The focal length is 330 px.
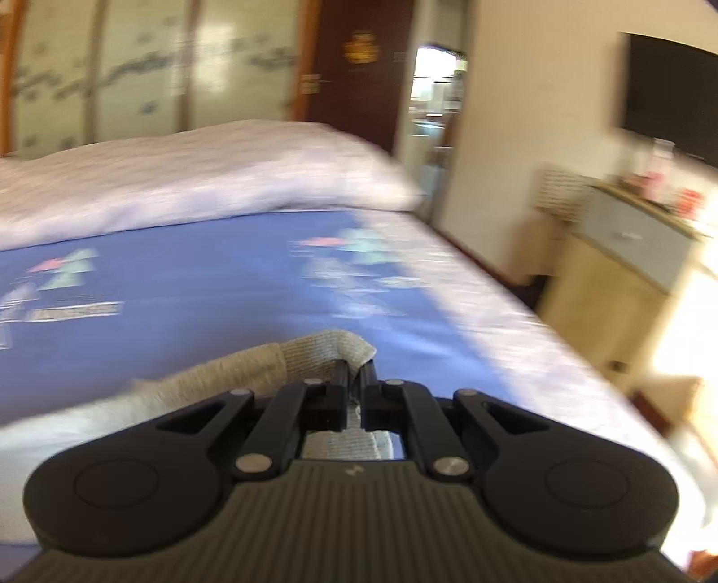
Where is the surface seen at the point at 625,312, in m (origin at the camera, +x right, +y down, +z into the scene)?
(0.770, 0.058, 0.731)

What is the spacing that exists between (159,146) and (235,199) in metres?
0.552

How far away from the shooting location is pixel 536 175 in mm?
1322

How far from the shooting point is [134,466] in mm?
48

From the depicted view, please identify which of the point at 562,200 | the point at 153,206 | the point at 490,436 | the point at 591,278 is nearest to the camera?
the point at 490,436

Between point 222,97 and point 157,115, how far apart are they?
39.0cm

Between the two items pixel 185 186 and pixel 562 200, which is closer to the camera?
pixel 185 186

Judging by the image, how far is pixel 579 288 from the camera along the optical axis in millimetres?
883

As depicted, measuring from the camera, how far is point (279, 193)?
677mm

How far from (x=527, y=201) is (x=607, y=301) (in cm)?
76.8

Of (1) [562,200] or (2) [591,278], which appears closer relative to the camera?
(2) [591,278]

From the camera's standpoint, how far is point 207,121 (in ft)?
5.165

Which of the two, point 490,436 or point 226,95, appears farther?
point 226,95

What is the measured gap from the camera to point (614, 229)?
75.5cm

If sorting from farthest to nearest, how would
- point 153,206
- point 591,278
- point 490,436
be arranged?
point 591,278 > point 153,206 > point 490,436

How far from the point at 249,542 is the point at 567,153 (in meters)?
1.579

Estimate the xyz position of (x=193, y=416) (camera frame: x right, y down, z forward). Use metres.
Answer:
(-0.041, 0.031, 0.072)

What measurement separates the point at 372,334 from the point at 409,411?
0.359 metres

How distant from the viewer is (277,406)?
0.080 meters

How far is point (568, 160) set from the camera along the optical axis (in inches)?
45.32

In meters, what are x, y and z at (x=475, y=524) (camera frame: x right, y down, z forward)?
(0.019, 0.037, 0.041)

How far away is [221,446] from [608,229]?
42.25 inches

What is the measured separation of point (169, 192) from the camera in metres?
0.584
